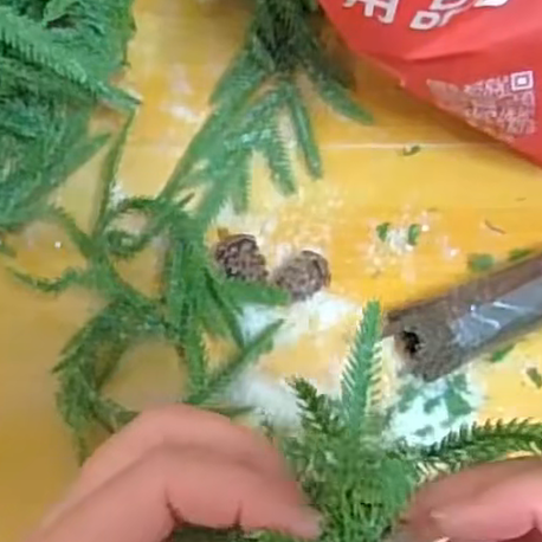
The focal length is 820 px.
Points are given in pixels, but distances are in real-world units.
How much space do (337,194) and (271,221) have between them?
0.04 m

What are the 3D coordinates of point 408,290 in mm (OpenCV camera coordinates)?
(74, 10, 433)

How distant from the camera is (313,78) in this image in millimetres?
487

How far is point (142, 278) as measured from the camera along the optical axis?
428 mm

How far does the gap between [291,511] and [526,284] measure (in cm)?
25.6

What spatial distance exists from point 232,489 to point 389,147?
0.32 metres

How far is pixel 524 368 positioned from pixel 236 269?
15.6 cm

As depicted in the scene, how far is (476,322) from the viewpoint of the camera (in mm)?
395

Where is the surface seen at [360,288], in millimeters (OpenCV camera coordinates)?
(48, 9, 432)

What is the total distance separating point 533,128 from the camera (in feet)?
1.32

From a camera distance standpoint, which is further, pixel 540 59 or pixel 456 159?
pixel 456 159

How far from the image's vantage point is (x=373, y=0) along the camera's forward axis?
12.72 inches

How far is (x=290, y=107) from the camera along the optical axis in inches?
18.80

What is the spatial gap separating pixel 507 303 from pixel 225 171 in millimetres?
164

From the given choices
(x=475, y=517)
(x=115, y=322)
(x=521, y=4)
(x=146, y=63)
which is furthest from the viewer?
(x=146, y=63)

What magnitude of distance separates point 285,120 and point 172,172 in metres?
0.07

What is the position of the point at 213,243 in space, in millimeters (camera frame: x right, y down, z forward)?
(-30, -15, 440)

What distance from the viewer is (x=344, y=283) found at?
0.43 meters

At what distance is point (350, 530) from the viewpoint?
18.3 cm

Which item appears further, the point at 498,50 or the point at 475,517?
the point at 498,50

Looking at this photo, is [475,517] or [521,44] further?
[521,44]

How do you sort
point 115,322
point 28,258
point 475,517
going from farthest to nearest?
point 28,258 → point 115,322 → point 475,517

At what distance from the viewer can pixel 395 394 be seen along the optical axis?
40.4cm
